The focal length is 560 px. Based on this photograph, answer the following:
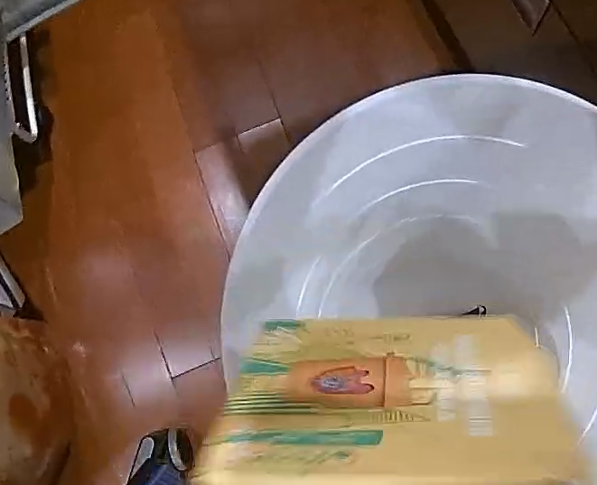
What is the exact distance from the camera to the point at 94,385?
2.556 ft

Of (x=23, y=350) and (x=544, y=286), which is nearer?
(x=544, y=286)

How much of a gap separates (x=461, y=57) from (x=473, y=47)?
2.56 inches

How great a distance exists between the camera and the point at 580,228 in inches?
13.89

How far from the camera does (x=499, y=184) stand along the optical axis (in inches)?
14.74

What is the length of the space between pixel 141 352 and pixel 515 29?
0.661m

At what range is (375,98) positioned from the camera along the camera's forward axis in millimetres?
285

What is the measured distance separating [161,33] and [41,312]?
49.8 centimetres

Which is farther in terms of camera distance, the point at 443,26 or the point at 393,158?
the point at 443,26

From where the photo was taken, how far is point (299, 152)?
0.917ft

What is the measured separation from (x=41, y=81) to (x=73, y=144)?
16.6cm

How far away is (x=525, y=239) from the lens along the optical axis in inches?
15.76

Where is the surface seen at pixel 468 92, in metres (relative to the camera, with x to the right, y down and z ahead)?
(0.092, -0.086, 0.294)

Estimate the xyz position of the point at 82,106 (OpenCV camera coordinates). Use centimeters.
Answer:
(-37.6, -23.9, 88.8)

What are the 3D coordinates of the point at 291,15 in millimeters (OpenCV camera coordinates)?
(-25, -383, 887)

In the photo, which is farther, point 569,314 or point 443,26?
point 443,26

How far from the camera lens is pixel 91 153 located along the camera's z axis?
86.4 cm

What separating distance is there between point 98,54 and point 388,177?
0.755m

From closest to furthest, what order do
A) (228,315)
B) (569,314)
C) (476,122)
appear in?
(228,315), (476,122), (569,314)

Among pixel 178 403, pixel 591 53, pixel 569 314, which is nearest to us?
pixel 569 314

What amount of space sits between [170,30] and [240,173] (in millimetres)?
314

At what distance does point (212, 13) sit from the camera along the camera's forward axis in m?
0.905

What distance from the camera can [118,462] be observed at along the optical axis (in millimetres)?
752
